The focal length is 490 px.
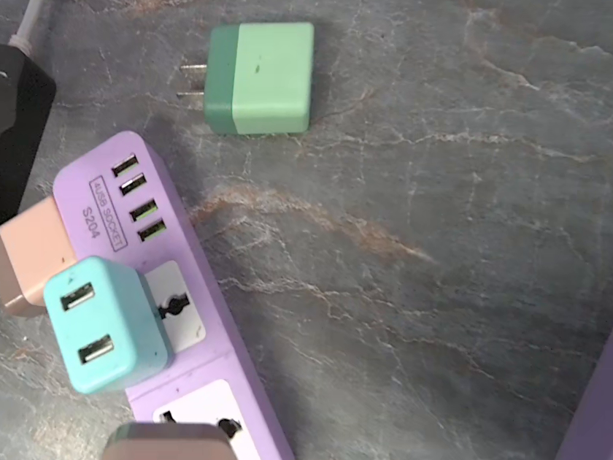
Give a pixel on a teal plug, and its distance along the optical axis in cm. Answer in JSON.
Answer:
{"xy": [108, 323], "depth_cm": 15.0}

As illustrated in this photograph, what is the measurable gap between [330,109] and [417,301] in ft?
0.291

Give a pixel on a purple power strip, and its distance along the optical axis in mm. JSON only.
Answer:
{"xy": [86, 186], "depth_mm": 208}

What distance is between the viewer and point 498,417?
0.710 ft

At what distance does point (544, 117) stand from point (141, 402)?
0.197 m

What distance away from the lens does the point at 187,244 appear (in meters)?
0.201

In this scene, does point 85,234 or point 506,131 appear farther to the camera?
point 506,131

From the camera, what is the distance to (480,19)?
249mm

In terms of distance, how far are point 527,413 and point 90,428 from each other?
182 mm

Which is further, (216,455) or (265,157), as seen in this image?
(265,157)

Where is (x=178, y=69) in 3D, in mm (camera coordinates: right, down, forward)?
(-67, -78, 251)

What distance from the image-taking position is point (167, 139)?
0.799ft

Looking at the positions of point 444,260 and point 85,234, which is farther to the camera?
point 444,260

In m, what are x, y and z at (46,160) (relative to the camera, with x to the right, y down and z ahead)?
(-0.140, -0.037, 0.243)

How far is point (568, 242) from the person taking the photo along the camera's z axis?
229 millimetres

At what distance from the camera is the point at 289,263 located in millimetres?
230

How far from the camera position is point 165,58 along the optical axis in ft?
0.828

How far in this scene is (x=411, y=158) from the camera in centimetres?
23.8

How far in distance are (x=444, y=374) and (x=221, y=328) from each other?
0.298 ft
